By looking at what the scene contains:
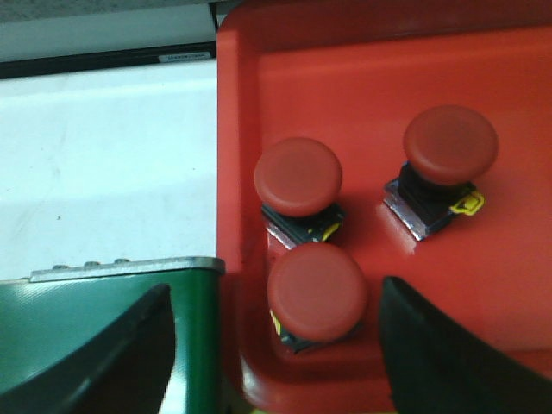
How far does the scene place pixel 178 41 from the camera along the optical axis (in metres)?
0.311

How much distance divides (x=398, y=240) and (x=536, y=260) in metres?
0.073

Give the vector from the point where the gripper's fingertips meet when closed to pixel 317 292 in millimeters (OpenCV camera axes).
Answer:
(14, 5, 46)

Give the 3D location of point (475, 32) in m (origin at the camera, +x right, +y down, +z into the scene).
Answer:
(0.142, -0.115, 0.300)

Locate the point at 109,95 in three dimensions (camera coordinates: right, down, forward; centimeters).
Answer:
(-11.8, -7.3, 30.8)

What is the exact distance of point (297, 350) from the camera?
0.201m

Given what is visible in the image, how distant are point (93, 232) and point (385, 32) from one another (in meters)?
0.237

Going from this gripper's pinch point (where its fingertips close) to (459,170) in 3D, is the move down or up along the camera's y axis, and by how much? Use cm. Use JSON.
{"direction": "up", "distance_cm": 4.3}

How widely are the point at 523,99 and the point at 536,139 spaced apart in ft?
0.098

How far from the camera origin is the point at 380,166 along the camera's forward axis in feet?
0.871

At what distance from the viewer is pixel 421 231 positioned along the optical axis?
0.232 meters

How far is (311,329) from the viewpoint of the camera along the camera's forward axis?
0.159 m

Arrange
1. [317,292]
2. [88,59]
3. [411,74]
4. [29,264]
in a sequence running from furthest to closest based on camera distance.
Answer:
1. [88,59]
2. [411,74]
3. [29,264]
4. [317,292]

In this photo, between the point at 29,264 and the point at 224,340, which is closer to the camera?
the point at 224,340

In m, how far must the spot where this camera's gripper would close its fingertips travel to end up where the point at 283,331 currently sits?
0.083

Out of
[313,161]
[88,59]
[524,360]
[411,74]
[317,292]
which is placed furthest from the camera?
[88,59]

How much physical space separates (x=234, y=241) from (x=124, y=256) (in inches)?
3.17

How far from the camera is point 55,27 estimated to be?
28.5 cm

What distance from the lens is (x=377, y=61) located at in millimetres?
299

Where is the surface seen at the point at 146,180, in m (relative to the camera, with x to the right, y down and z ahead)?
(-0.083, -0.011, 0.279)

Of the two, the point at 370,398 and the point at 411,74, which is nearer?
the point at 370,398

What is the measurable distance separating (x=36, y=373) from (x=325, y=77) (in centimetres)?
23.9

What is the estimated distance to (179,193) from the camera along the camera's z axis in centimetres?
27.3

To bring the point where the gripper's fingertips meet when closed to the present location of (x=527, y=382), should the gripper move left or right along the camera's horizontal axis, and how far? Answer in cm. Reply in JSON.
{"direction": "right", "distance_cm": 3.7}

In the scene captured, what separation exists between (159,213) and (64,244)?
0.199 feet

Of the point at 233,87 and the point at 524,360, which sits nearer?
the point at 524,360

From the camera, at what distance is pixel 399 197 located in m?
0.231
